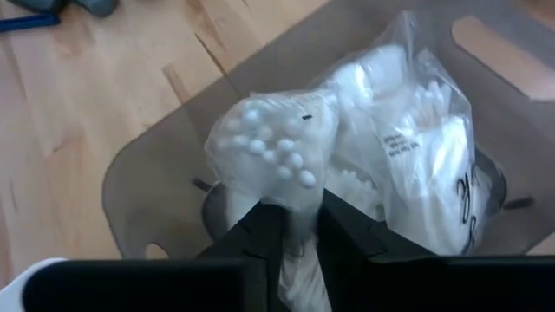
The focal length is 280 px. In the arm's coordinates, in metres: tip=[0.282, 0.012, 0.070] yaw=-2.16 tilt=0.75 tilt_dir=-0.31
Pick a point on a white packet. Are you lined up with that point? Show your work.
White packet: at (273, 160)
Where the gripper would land if it went straight down: (302, 202)
Offset right in the image ≈ -0.005 m
Offset up in the image ≈ 0.010 m
Image right, in the arm's axes = (cos(yaw), sin(yaw)) = (cos(-2.16), sin(-2.16)) = (-0.556, -0.831)
Image up, in the arm's axes = (-sin(yaw), cos(yaw)) = (0.831, -0.556)
Move = offset right × image right + offset up × image up = -0.005 × (-0.556, -0.831) + 0.010 × (0.831, -0.556) = (0.011, -0.001) m
New position = tip + move = (0.282, 0.012) + (0.011, -0.001) = (0.293, 0.011) m
Distance to move = √(0.011² + (-0.001)²) = 0.011 m
Lined up (within 0.02 m)? 0.011 < 0.02, so yes
